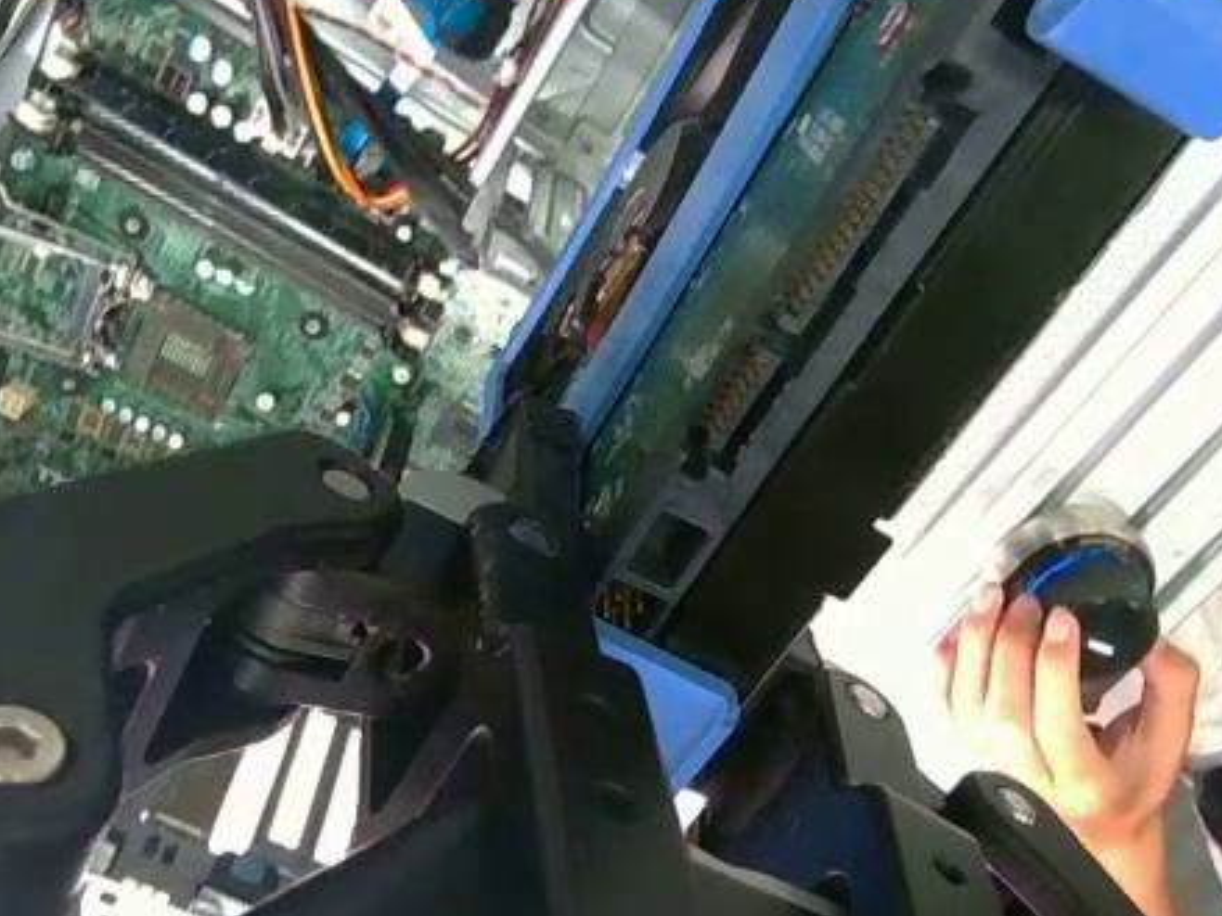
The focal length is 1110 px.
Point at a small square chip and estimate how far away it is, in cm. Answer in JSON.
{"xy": [187, 357], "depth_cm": 43.7}
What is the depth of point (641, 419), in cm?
13.0
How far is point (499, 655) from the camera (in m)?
0.10
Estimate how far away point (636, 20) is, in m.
0.37
